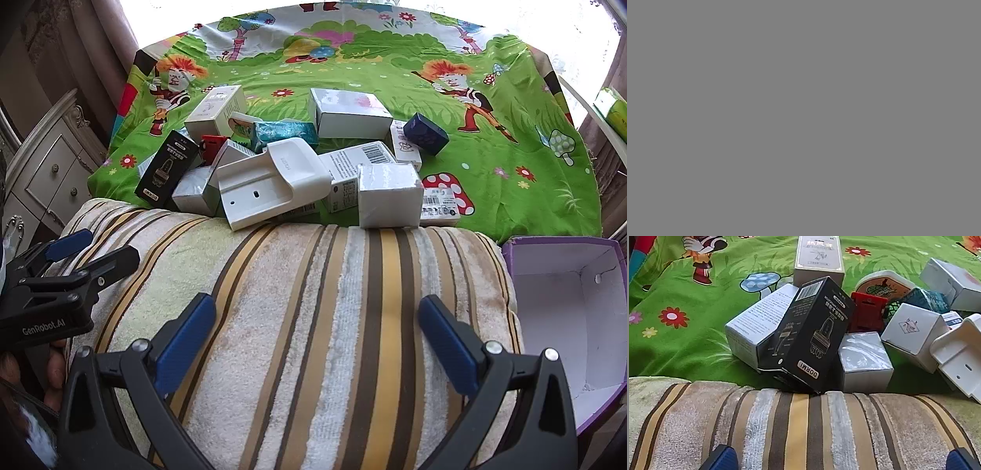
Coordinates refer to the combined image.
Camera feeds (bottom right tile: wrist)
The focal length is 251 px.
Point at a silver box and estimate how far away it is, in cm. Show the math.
Pixel: (864, 363)
Edges: (838, 363), (891, 363)
Size in the image = 891 − 838 = 53 px
True size ≈ 4.2 cm
Distance from the camera = focal length × true size / size in the image = 251 × 4.2 / 53 = 19.9 cm
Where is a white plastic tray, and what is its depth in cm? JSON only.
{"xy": [976, 358], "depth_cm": 19.5}
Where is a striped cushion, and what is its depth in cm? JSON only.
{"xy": [838, 460], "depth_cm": 10.5}
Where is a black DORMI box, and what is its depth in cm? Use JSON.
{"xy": [805, 334], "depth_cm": 17.1}
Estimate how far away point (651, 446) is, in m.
0.100
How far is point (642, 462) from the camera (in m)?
0.092
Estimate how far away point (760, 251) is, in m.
0.345
